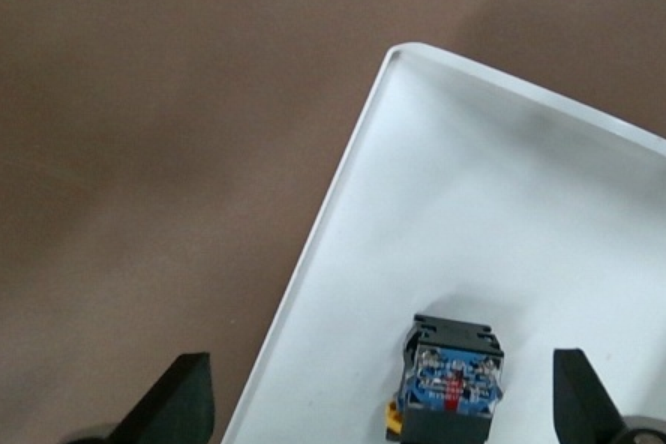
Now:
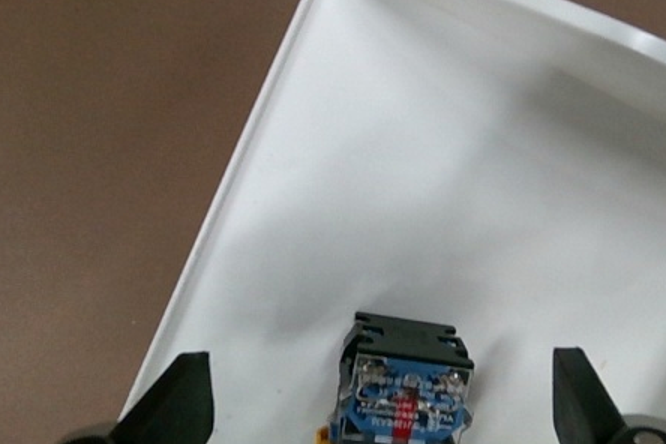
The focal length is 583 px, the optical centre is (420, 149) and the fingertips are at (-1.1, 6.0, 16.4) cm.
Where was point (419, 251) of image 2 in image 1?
[464, 269]
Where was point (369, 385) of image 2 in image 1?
[427, 368]
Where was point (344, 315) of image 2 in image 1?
[406, 317]
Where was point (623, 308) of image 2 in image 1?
[625, 312]
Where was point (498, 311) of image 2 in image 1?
[525, 314]
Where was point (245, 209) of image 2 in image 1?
[332, 239]
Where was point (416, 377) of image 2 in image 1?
[461, 362]
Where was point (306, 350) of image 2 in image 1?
[378, 343]
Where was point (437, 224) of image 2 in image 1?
[476, 246]
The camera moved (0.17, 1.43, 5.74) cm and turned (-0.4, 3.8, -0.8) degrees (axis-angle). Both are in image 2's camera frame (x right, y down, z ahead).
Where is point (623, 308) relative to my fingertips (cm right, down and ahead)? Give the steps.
In image 1: (625, 312)
Lens distortion: small
Without the rotation = (625, 312) rotated by (0.4, -3.8, 0.8) degrees = (580, 307)
Parallax in x = 580 - 623 = -43 px
Pixels from centre = 580 - 420 = 160 px
Depth = (focal length * move right - pixels from centre * move ahead) / parallax = (583 * 0.17 - 160 * 5.74) / (-43) = (99.11 - 918.4) / (-43) = -819.29 / (-43) = 19.1 cm
Right of the camera = (x - centre x) * depth / focal length = (623 - 420) * 19.1 / 583 = 6.7 cm
Down from the camera = (y - centre y) * depth / focal length = (308 - 149) * 19.1 / 583 = 5.2 cm
Offset = (right, down, depth) - fingertips = (6.7, 5.2, 19.1) - (-1.1, 6.0, 16.4) = (7.8, -0.8, 2.7) cm
Would closing now pinch that exact spot? no
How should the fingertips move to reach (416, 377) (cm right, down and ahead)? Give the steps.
In image 1: (461, 362)
Lens distortion: small
Without the rotation = (461, 362) rotated by (0.4, -3.8, 0.8) degrees = (419, 357)
Parallax in y = 357 - 377 = -20 px
Pixels from centre = 357 - 149 = 208 px
Depth = (focal length * move down - pixels from centre * move ahead) / parallax = (583 * 1.43 - 208 * 5.74) / (-20) = (833.69 - 1193.92) / (-20) = -360.23 / (-20) = 18.0 cm
Right of the camera = (x - centre x) * depth / focal length = (416 - 420) * 18.0 / 583 = -0.1 cm
Down from the camera = (y - centre y) * depth / focal length = (377 - 149) * 18.0 / 583 = 7.0 cm
Offset = (right, down, depth) - fingertips = (-0.1, 7.0, 18.0) - (-1.1, 6.0, 16.4) = (1.0, 1.0, 1.6) cm
Would closing now pinch that exact spot? maybe
